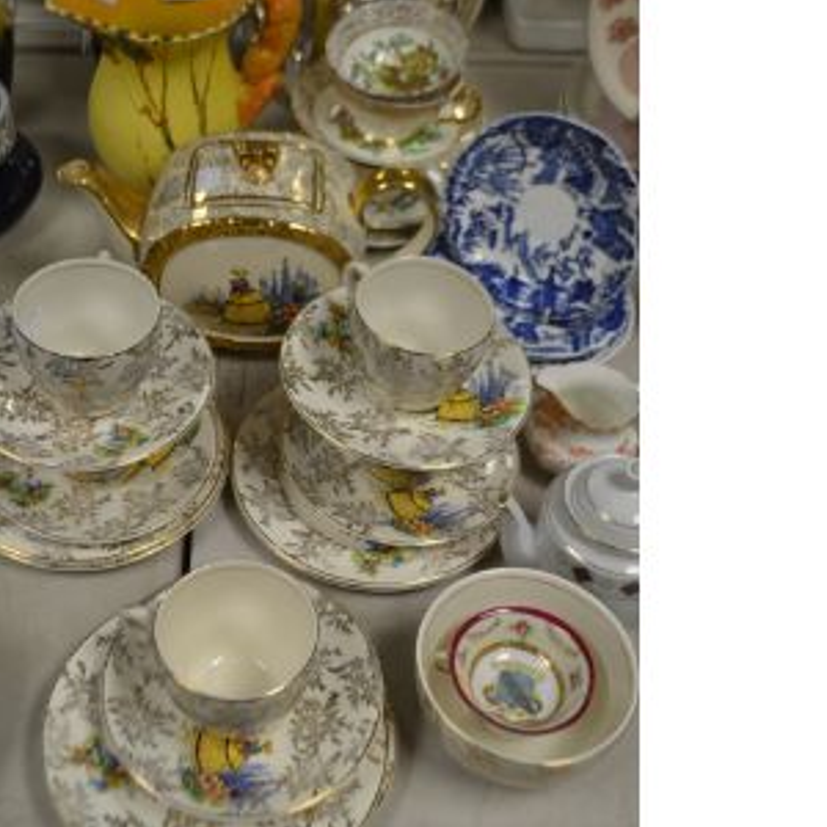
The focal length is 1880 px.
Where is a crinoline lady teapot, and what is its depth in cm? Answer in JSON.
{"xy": [249, 227], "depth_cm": 108.8}
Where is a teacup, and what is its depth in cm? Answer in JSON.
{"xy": [235, 643], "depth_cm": 96.5}
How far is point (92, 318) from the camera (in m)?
1.060
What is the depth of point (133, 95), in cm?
117.3
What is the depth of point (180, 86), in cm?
117.0
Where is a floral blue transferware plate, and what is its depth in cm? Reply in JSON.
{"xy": [544, 216], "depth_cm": 120.2}
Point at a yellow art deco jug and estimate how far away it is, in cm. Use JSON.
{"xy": [175, 48], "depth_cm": 115.2}
